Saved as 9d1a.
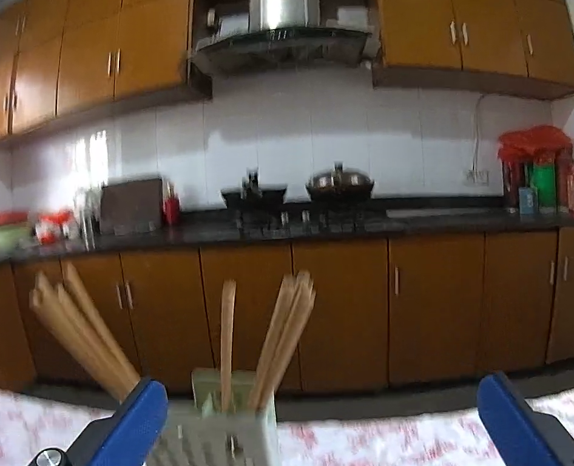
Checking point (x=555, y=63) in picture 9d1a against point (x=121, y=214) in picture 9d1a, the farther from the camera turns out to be point (x=121, y=214) in picture 9d1a.
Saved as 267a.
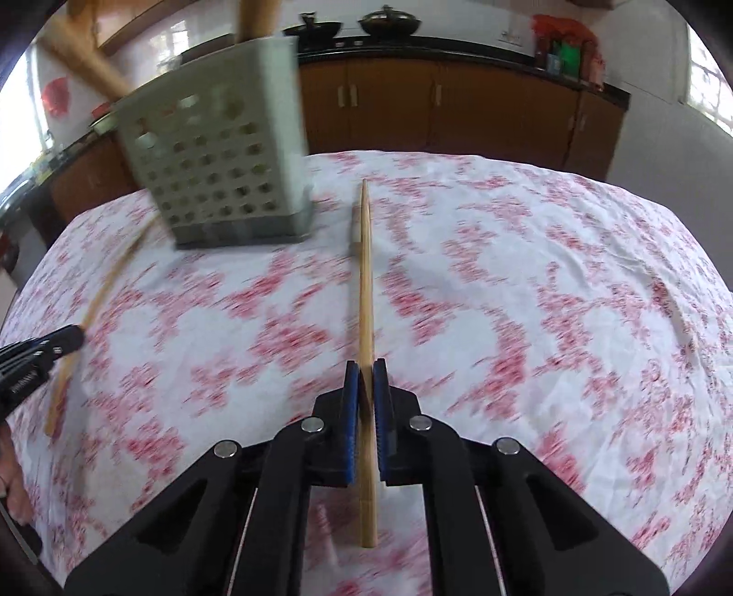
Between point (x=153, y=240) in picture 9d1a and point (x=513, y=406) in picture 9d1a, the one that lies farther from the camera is point (x=153, y=240) in picture 9d1a.
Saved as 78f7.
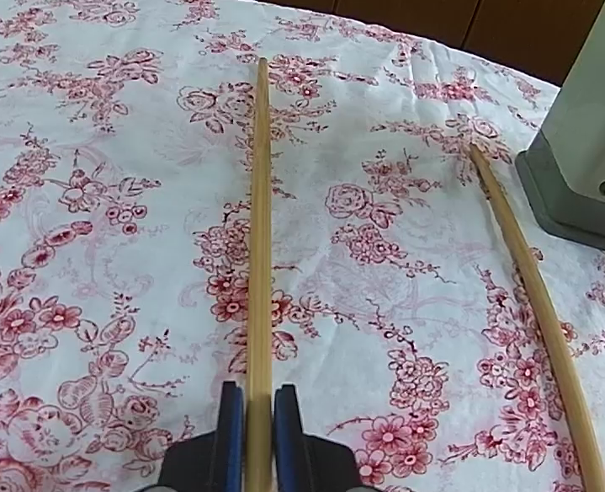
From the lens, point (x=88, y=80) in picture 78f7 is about 21 centimeters away.
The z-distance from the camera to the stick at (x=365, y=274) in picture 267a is 17 centimeters.
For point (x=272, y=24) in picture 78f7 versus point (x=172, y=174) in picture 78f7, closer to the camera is point (x=172, y=174) in picture 78f7.
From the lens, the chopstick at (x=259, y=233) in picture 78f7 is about 17 centimeters away.
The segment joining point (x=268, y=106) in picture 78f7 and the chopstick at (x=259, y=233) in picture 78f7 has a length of 8 centimeters.
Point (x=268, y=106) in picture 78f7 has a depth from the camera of 22 centimeters.
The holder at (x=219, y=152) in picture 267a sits 14 centimeters from the camera.
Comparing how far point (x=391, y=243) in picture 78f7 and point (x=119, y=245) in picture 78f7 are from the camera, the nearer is point (x=119, y=245) in picture 78f7.
